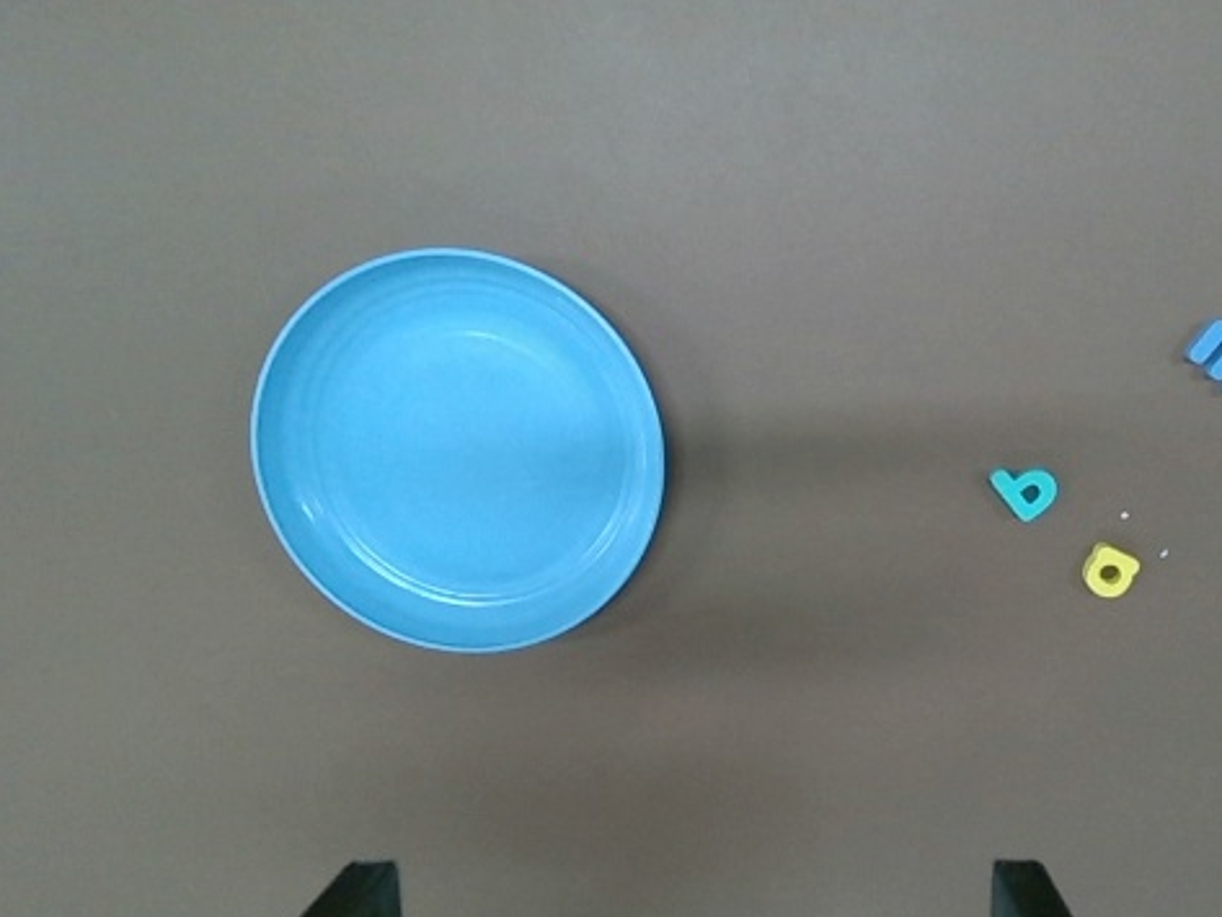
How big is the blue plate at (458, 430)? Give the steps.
Physical size: about 19.7 cm
Opposite edges: (251, 449), (662, 449)
Size in pixels = 662 - 251 = 411 px
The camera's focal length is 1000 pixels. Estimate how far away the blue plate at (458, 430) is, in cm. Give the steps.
Depth = focal length * physical size / size in pixels = 1000 * 19.7 / 411 = 47.9 cm
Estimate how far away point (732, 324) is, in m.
0.488
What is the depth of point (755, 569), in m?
0.520
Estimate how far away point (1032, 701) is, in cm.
54.0
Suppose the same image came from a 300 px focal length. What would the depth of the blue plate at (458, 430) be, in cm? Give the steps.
Depth = focal length * physical size / size in pixels = 300 * 19.7 / 411 = 14.4 cm
